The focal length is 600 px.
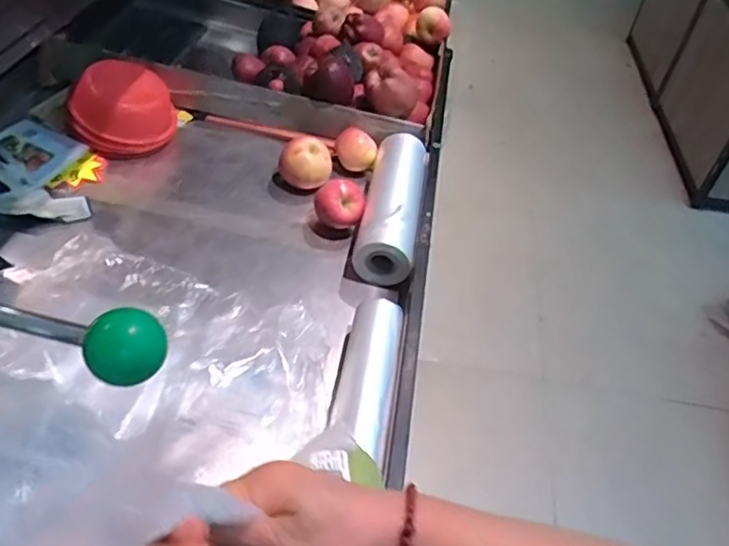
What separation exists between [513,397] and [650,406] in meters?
0.382

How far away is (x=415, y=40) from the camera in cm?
132.5

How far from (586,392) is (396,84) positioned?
3.596 ft

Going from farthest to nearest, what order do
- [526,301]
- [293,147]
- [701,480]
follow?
[526,301]
[701,480]
[293,147]

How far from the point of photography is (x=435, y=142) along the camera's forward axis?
42.65 inches

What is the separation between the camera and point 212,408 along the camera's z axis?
687mm

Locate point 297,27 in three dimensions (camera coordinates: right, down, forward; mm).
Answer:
(-143, -519, 1270)

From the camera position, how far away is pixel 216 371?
2.197 feet

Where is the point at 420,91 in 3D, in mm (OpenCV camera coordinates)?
(111, -357, 1179)

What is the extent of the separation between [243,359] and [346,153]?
19.84 inches

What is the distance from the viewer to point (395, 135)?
1.087 meters

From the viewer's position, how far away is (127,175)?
0.987 metres

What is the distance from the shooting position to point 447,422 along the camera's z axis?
66.51 inches

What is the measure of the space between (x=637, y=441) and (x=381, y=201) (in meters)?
1.138

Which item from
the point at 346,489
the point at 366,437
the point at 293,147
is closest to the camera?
the point at 346,489

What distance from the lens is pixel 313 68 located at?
106.6 centimetres

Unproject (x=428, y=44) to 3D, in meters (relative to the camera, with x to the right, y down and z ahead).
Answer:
(0.138, -0.493, 1.296)

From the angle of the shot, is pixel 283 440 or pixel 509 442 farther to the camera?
pixel 509 442

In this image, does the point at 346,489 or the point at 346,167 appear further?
the point at 346,167

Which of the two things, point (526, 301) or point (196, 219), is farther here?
point (526, 301)

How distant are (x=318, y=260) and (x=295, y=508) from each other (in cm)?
60.1

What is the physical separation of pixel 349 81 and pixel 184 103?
319 millimetres

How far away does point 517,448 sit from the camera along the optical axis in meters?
1.669
